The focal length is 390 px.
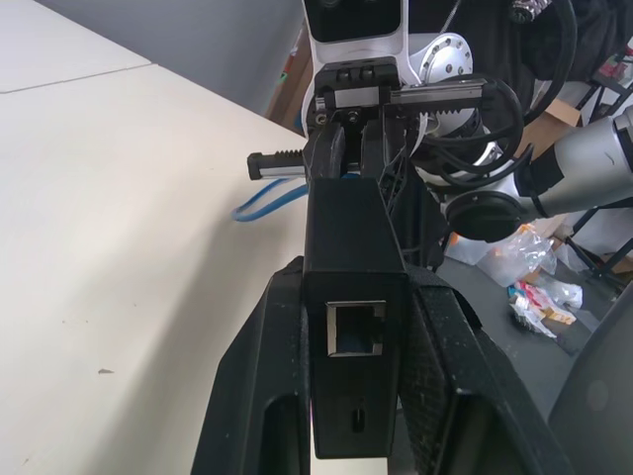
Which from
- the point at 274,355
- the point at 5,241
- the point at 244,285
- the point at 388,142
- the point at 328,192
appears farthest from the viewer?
the point at 244,285

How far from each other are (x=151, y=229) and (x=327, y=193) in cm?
22.4

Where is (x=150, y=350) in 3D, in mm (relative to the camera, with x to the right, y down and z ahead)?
(-89, 60, 209)

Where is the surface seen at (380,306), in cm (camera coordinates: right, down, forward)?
(1.2, 1.3, 7.3)

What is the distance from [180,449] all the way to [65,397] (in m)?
0.056

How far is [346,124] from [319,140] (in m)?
0.019

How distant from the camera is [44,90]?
36.2 centimetres

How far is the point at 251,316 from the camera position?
0.241ft

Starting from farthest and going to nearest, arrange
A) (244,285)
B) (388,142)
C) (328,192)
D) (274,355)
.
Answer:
(244,285) > (388,142) > (328,192) > (274,355)

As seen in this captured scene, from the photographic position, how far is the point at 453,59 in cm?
27.2

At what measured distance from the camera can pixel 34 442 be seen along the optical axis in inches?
6.09

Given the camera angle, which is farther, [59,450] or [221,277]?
[221,277]

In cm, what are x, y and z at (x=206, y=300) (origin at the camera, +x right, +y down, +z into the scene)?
(-7.3, 4.0, 25.6)

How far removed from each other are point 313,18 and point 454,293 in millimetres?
141

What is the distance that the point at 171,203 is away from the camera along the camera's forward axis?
0.321 m

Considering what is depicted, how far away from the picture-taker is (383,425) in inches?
3.34

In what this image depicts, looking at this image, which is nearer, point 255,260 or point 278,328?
point 278,328

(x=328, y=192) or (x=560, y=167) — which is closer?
(x=328, y=192)

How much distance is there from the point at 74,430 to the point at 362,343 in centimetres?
15.5

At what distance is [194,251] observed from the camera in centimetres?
28.8

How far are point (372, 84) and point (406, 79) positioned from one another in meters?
0.029

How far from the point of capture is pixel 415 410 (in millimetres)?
70

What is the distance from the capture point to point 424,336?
0.065 metres
